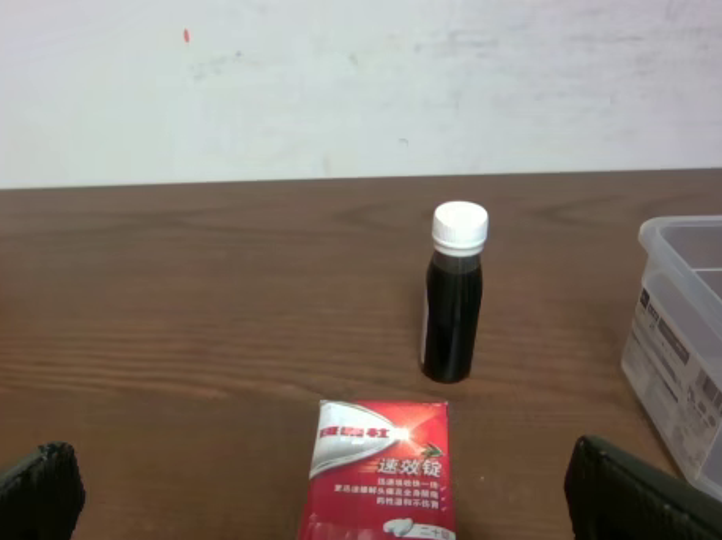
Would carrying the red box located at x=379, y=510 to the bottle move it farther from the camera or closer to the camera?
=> Farther
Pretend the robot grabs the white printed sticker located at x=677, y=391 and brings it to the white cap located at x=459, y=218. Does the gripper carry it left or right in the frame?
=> Left
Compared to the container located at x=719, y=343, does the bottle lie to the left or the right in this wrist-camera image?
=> Left
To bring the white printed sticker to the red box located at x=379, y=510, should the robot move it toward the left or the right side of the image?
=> Left
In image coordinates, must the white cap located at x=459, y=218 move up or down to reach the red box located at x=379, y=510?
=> Down
